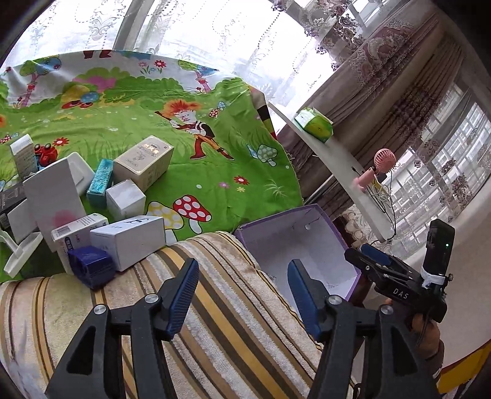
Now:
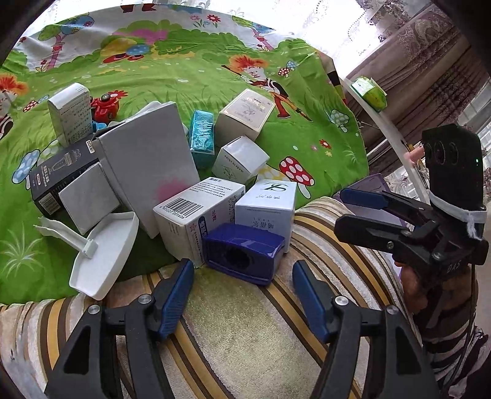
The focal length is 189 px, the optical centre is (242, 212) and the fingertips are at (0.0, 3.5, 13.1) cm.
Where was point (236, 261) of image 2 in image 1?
[81, 270]
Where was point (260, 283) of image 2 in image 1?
[90, 287]
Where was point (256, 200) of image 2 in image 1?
[105, 229]
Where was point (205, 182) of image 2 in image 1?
[88, 216]
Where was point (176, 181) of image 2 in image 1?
[67, 215]
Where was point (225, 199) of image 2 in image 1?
[87, 227]
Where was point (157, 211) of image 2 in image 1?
[52, 232]
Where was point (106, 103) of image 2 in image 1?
[47, 151]
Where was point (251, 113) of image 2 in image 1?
[140, 158]
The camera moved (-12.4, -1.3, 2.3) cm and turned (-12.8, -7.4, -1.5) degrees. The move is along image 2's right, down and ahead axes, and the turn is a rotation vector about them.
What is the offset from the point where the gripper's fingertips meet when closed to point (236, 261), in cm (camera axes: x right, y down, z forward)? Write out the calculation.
Same point in image 1: (81, 270)
Lens distortion: too large to triangulate
Depth ≈ 11.8 cm
Right of the camera ≈ -0.3 cm
Down from the camera ≈ 3.2 cm
From the fingertips = (right, down, depth) − fingertips = (-0.3, 3.2, 11.8) − (0.0, 3.5, 13.1) = (-0.3, -0.3, -1.3) cm
If I closed now, would that point be between the fingertips? yes
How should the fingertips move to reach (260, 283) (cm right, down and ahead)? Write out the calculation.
Same point in image 1: (90, 287)
Lens distortion: too large to triangulate
Depth ≈ 11.4 cm
Right of the camera ≈ 1.2 cm
Down from the camera ≈ 4.5 cm
From the fingertips = (right, down, depth) − fingertips = (1.2, 4.5, 11.4) − (0.0, 3.5, 13.1) = (1.2, 1.0, -1.7) cm
If I closed now, would that point be between the fingertips? yes
